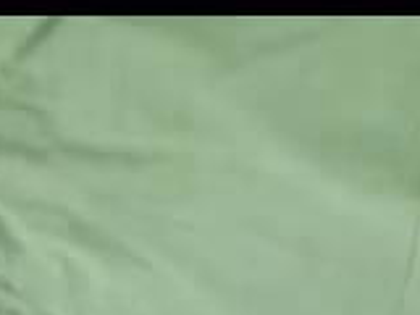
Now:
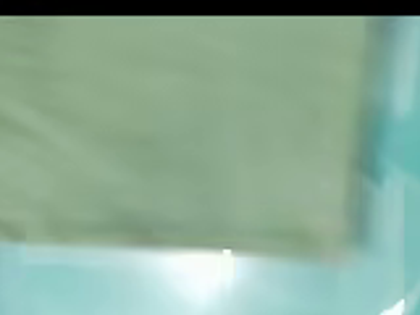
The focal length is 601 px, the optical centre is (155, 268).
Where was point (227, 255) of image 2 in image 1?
out of view
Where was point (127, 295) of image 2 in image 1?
out of view
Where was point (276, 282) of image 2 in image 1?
out of view
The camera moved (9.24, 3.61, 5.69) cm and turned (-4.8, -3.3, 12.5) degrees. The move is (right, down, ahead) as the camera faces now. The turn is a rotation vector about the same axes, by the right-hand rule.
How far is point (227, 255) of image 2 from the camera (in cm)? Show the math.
Same point in image 1: out of view, so can't triangulate
Depth by eye ≈ 30.9 cm
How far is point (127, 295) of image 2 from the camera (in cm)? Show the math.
Same point in image 1: out of view, so can't triangulate
Depth by eye ≈ 34.1 cm
